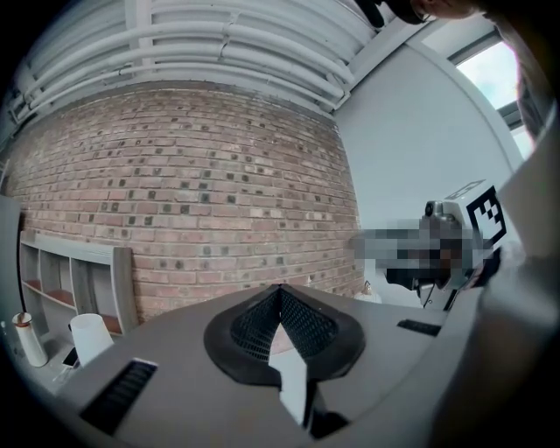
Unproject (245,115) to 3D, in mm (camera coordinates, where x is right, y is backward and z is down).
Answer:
(-220, -701, -702)

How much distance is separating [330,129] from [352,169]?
45.3 cm

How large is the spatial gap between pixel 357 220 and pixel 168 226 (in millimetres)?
1175

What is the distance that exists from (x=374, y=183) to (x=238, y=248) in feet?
3.34

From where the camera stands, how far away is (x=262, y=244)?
1.995 feet

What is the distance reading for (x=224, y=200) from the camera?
0.57 metres

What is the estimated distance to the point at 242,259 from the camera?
561mm

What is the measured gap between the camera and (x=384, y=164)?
0.76m

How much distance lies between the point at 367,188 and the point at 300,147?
23.49 inches

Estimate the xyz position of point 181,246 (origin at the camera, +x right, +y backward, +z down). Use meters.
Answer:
(-0.401, -0.465, 0.096)

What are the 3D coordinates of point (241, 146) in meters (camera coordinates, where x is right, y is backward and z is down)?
(-0.206, -0.651, -0.421)

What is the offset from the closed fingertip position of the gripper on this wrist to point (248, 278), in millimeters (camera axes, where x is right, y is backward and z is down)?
(-148, -443, 195)

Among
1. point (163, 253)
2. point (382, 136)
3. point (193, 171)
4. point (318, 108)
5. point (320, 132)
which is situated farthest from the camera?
point (318, 108)

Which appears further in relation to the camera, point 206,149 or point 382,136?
point 382,136

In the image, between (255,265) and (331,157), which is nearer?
(255,265)

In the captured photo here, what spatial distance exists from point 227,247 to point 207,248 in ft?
0.28

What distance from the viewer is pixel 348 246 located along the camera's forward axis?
851mm

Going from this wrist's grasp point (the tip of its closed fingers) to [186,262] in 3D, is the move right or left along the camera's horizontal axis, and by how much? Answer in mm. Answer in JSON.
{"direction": "left", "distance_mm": 386}

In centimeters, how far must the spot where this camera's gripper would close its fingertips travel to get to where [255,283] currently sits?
51.7

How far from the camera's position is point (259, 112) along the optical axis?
2.461 feet

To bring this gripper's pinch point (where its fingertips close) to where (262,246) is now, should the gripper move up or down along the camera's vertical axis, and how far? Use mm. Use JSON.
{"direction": "down", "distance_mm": 56}

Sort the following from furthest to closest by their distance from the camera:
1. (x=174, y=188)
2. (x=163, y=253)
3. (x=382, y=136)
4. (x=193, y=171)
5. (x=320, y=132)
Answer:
(x=320, y=132) > (x=382, y=136) > (x=193, y=171) > (x=174, y=188) > (x=163, y=253)

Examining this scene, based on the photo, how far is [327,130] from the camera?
1024 mm

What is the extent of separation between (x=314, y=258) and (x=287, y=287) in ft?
2.17

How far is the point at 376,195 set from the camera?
2.716ft

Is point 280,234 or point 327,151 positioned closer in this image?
point 280,234

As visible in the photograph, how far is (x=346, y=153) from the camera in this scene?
105.8 centimetres
